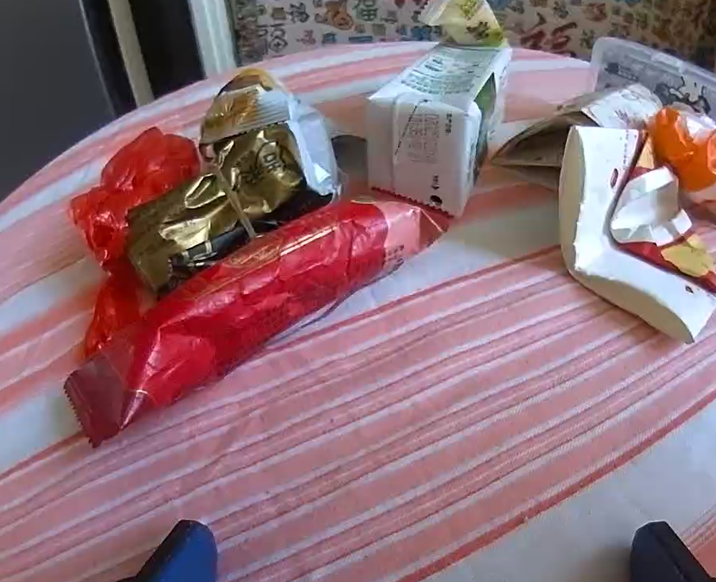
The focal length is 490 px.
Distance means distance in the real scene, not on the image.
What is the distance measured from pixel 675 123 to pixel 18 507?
27.4cm

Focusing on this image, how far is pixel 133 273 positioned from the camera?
0.170m

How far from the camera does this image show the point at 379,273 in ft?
0.511

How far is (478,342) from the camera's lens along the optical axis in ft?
0.464

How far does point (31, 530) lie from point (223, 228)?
0.113m

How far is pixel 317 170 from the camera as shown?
0.165 meters

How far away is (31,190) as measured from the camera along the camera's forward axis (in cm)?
28.0

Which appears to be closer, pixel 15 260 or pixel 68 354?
pixel 68 354

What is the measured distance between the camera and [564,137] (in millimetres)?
195

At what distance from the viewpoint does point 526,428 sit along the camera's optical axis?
4.66 inches

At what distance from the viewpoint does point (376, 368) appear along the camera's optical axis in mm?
138

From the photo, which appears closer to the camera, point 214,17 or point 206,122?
point 206,122

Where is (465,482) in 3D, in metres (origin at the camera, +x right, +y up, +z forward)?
(0.026, -0.046, 0.109)

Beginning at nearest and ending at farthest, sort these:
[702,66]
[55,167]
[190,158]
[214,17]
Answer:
[190,158] → [55,167] → [214,17] → [702,66]

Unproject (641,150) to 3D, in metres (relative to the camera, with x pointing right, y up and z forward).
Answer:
(0.107, 0.060, 0.162)

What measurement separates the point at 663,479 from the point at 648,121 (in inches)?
5.79

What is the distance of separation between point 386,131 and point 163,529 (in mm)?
145

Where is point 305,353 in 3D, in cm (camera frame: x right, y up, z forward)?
(-1.6, -1.8, 14.5)

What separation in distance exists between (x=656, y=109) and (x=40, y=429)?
293mm

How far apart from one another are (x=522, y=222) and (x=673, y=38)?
95.0 cm

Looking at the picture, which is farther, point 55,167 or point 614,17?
point 614,17

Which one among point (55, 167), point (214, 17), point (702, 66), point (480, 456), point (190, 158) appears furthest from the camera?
point (702, 66)

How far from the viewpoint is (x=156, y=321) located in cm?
12.1
